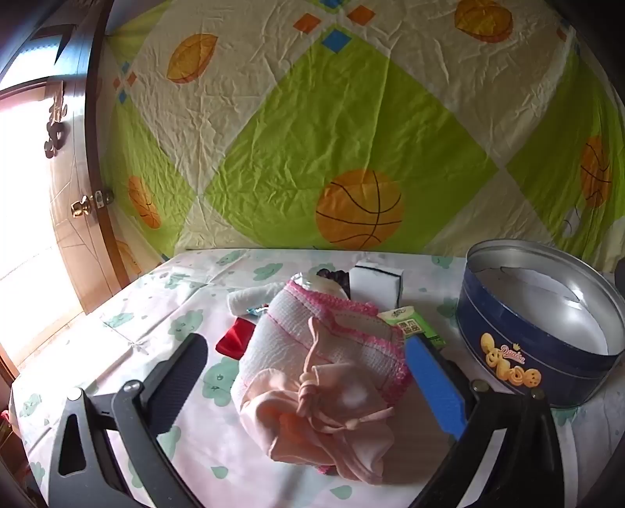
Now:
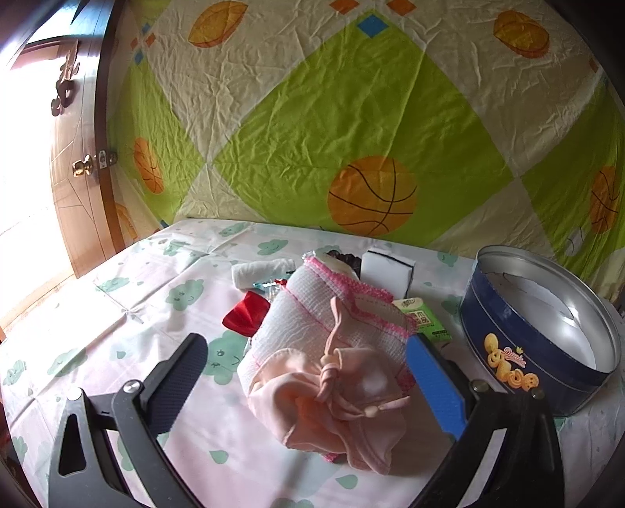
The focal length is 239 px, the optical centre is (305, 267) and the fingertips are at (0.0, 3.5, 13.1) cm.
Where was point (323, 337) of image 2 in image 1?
[303, 355]
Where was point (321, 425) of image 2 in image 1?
[305, 439]
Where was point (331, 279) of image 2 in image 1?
[308, 300]
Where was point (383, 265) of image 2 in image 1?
[370, 278]
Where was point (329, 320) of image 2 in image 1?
[308, 339]
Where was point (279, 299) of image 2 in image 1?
[261, 323]
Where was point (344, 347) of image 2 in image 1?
[323, 364]
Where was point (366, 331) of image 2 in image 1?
[347, 346]
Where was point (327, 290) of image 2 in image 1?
[305, 310]
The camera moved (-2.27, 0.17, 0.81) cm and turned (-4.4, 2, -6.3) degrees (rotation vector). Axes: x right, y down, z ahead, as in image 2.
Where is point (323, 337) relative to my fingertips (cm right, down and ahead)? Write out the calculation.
Match in image 1: (303, 355)
Lens distortion: small
Corrected for the turn = (303, 355) rotated by (4.4, -2, 6.3) degrees = (286, 334)
Shift in x = 286 − 323 = -37 px
Pixels from centre = 286 − 305 = -19 px
Depth = (focal length × move right − pixels from centre × move ahead) / shift = (239 × (-2.27) − (-19) × 0.81) / (-37) = (-542.53 − (-15.39)) / (-37) = -527.14 / (-37) = 14.2 cm
Right of the camera = (x − centre x) × depth / focal length = (323 − 305) × 14.2 / 239 = 1.1 cm
Down from the camera = (y − centre y) × depth / focal length = (337 − 267) × 14.2 / 239 = 4.2 cm
Offset = (right, down, depth) − fingertips = (1.1, 4.2, 14.2) − (0.0, 3.5, 13.1) = (1.1, 0.7, 1.1) cm
Between the fingers? maybe
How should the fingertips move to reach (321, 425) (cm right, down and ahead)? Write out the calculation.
Match in image 1: (305, 439)
Lens distortion: too large to triangulate
Depth ≈ 10.4 cm
Right of the camera ≈ 0.8 cm
Down from the camera ≈ 8.2 cm
Offset = (right, down, depth) − fingertips = (0.8, 8.2, 10.4) − (0.0, 3.5, 13.1) = (0.8, 4.7, -2.7) cm
Between the fingers? no
